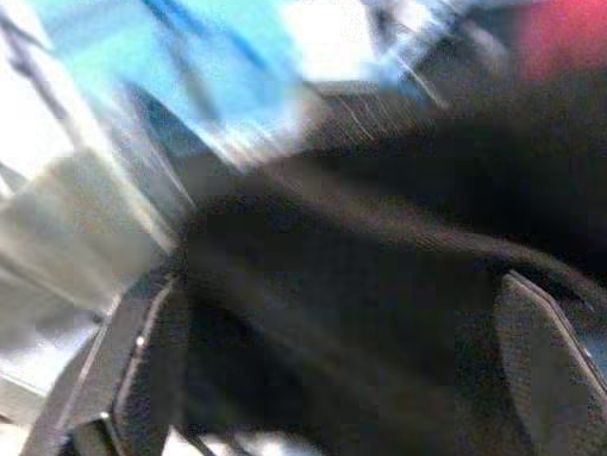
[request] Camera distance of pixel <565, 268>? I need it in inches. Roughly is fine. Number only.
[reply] 4
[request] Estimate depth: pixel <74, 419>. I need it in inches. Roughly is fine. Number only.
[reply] 3
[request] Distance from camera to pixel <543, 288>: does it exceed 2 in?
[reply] Yes
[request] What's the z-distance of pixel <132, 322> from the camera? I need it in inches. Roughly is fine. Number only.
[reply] 3
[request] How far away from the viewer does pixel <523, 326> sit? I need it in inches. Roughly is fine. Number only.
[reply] 3
